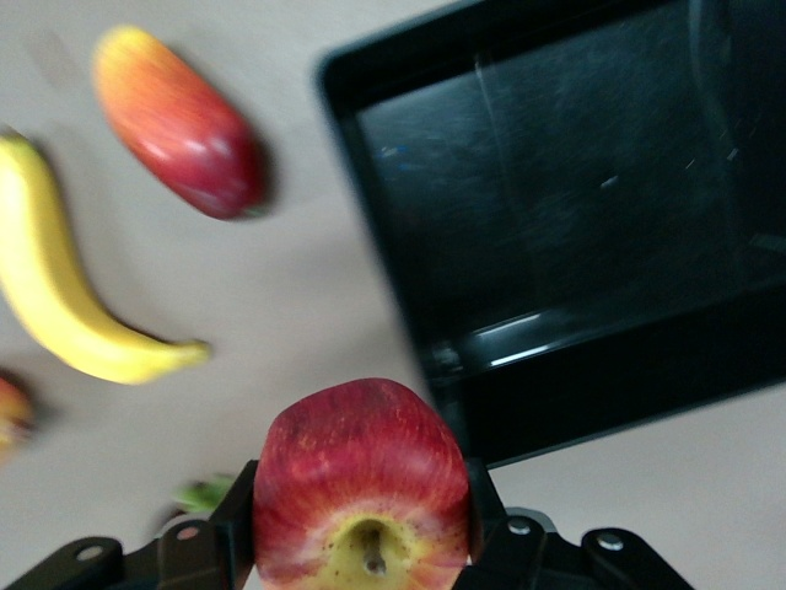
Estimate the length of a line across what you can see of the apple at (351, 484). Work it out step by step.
Actual size ~ 6.2 cm
Opposite edges: (254, 484), (468, 484)
Apparent size = 468 - 254 = 214 px
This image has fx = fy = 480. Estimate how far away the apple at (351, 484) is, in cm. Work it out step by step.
Depth = focal length * actual size / apparent size = 480 * 6.2 / 214 = 13.9 cm
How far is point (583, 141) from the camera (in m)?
0.318
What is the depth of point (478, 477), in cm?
14.0
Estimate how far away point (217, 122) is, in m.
0.269
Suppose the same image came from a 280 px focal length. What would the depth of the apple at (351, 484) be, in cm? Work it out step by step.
Depth = focal length * actual size / apparent size = 280 * 6.2 / 214 = 8.1 cm
